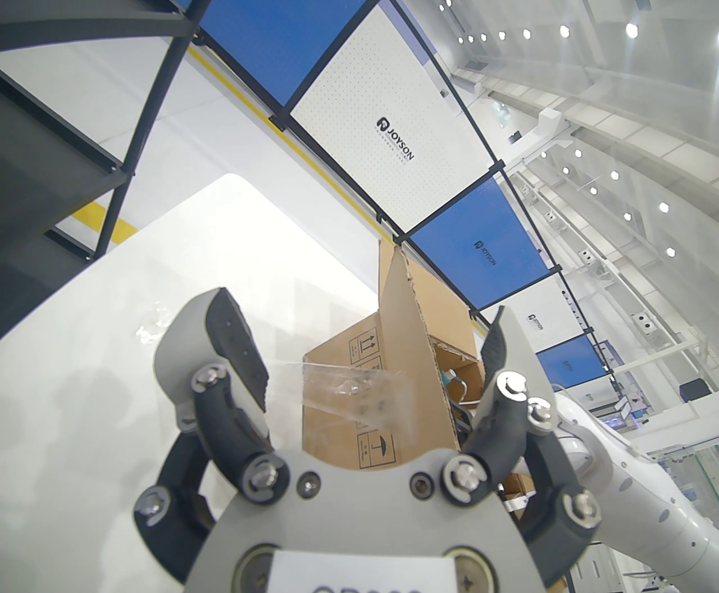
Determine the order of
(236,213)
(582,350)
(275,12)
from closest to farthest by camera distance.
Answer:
1. (236,213)
2. (275,12)
3. (582,350)

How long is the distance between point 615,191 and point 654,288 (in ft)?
6.47

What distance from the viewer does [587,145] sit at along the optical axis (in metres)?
4.72

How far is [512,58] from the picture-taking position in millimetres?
5459

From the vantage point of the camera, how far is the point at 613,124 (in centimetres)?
398.4

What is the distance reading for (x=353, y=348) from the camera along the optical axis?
36.6 cm

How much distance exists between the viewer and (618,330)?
4.62 m

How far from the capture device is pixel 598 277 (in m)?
4.96

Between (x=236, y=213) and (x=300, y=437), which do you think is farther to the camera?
(x=236, y=213)

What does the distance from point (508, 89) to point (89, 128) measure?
7.26m

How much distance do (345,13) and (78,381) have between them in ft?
7.99

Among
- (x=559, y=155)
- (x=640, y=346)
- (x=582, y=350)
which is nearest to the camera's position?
(x=582, y=350)

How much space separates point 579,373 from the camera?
406.0cm

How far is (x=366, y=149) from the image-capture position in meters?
2.27

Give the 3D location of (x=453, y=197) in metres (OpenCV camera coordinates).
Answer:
(0.854, -0.952, 2.542)

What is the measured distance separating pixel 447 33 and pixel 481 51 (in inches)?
39.66

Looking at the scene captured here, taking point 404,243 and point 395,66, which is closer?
point 395,66

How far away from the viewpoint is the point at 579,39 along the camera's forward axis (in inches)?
147.15

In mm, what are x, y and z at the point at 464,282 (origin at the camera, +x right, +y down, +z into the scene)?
(1226, -185, 3257)

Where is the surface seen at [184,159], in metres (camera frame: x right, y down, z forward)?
(-0.900, -0.696, 1.299)

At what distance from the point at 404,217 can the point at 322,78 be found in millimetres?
1332

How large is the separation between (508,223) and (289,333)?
9.589 ft
